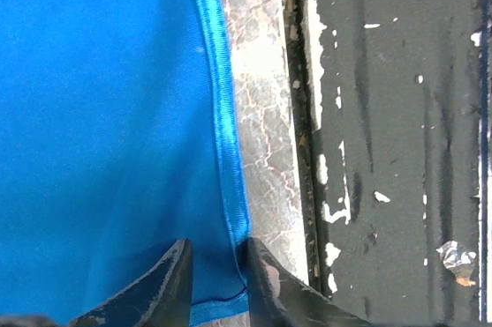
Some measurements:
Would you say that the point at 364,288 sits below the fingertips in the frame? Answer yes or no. Yes.
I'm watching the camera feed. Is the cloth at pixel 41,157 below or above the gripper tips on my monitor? The cloth at pixel 41,157 appears above the gripper tips in the picture.
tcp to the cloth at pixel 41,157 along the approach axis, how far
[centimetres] 3 centimetres along the approach axis.
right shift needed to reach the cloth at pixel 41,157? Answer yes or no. No.
